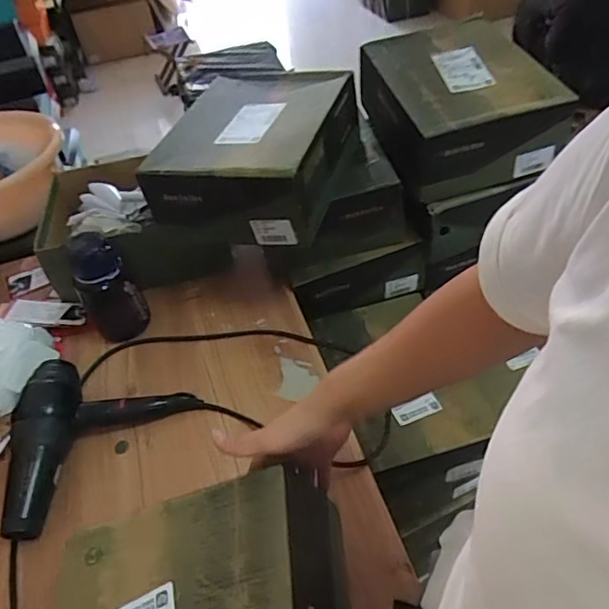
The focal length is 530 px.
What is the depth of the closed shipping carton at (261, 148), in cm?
86.5
